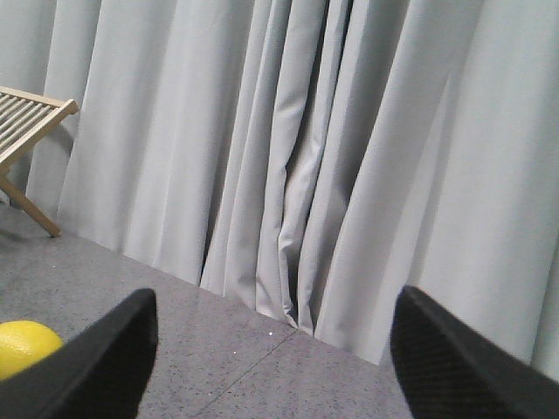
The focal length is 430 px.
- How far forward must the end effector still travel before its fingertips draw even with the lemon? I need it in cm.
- 22.7 centimetres.
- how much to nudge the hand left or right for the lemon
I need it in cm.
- Left: 22.8 centimetres.
